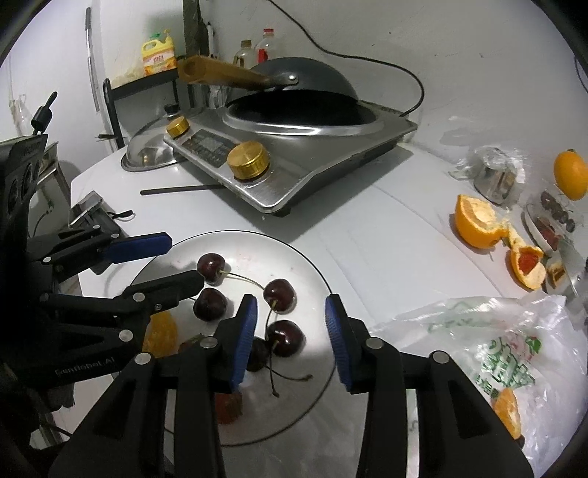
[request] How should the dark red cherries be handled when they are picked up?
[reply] They should be grasped gently so that the soft fruit is not crushed.
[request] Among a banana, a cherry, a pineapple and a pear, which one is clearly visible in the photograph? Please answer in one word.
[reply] Cherry
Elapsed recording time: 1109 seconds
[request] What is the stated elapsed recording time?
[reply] 1109 seconds
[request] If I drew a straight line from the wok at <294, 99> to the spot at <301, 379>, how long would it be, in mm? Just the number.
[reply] 391
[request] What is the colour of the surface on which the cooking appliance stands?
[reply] The cooking appliance stands on a white surface.
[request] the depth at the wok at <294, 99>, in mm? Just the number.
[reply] 334
